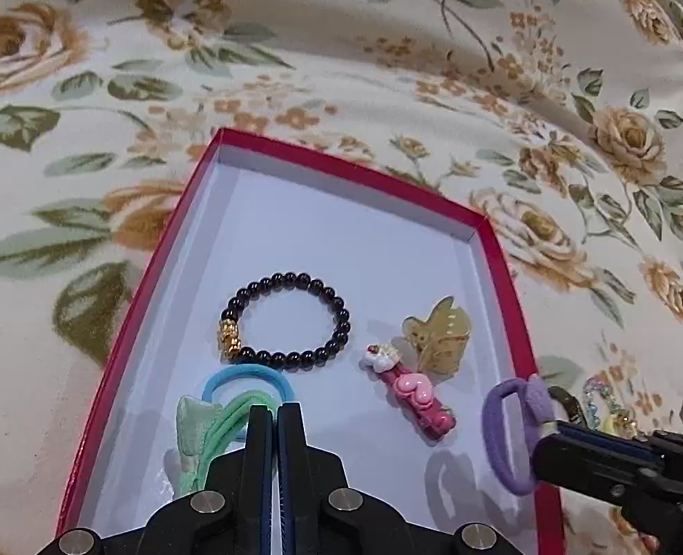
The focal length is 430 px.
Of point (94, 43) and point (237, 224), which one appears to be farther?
point (94, 43)

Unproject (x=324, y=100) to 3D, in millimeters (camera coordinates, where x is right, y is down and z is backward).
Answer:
(-11, -169, -382)

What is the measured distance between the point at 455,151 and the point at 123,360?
14.51 inches

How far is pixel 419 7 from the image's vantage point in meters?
0.424

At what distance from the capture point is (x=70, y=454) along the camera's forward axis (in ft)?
0.433

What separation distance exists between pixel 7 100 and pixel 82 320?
0.876 feet

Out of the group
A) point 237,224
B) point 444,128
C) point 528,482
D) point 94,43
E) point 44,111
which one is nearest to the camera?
point 528,482

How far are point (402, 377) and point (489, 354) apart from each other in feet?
0.272

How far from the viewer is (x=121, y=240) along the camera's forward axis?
207mm

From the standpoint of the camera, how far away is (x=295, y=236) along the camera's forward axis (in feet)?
0.855

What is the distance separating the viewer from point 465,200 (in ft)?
1.165

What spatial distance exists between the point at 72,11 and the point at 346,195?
33.7 cm

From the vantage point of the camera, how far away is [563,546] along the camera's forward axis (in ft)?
0.514

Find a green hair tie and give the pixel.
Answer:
(208, 437)

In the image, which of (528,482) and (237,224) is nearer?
(528,482)

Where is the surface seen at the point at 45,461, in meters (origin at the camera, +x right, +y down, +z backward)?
(-0.115, 0.072, -0.126)

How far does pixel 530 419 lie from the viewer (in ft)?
0.521

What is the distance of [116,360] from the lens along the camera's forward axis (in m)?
0.142
